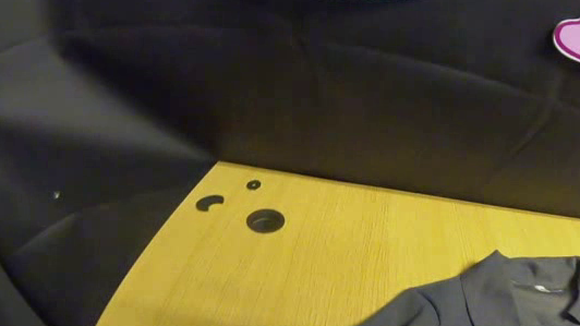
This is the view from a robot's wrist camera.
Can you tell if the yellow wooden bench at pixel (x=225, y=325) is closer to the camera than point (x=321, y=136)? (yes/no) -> yes
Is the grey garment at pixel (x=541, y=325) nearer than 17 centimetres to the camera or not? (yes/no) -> no
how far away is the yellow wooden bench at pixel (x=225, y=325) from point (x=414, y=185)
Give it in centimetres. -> 35.9 centimetres
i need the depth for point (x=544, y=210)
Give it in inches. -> 18.3 inches
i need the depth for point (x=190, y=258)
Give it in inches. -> 17.2 inches
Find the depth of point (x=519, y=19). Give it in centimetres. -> 26.6 centimetres
